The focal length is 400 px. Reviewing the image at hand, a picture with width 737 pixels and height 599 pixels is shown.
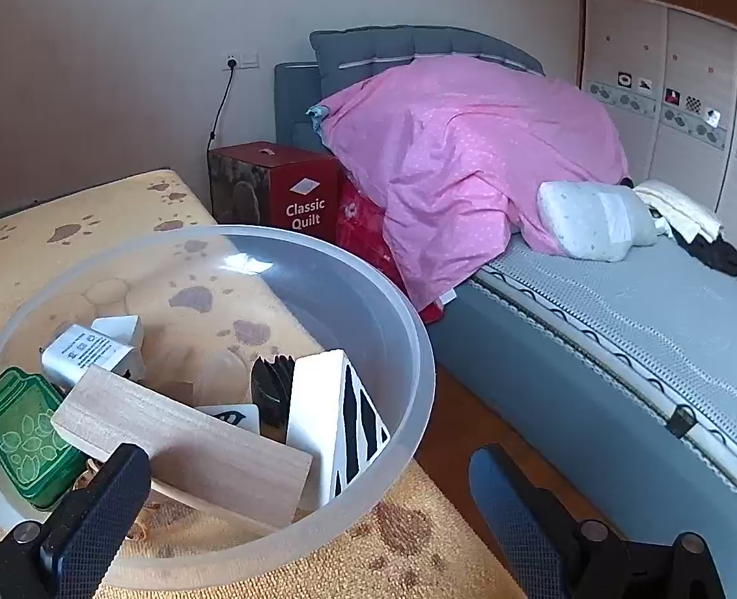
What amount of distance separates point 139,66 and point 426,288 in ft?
4.574

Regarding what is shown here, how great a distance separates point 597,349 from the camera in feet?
2.688

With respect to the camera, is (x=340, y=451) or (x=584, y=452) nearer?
(x=340, y=451)

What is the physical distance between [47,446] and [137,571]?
0.067m

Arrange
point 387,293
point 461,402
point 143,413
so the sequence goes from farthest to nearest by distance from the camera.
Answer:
point 461,402 > point 387,293 > point 143,413

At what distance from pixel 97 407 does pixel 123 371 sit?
0.038 meters

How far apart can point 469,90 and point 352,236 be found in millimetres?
676

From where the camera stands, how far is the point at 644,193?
1.585 metres

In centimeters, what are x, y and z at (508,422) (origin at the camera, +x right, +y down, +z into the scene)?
(40.9, 33.9, 106.3)

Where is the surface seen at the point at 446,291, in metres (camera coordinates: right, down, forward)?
(0.222, -0.025, 1.134)

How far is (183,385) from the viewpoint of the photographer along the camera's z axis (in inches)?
7.20

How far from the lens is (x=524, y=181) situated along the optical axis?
1058 mm

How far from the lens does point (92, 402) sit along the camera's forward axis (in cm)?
11.3

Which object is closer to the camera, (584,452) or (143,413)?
(143,413)

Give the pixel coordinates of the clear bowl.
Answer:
(375, 290)

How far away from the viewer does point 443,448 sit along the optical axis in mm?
998

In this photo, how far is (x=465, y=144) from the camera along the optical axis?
1010 mm

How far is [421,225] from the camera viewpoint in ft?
3.778
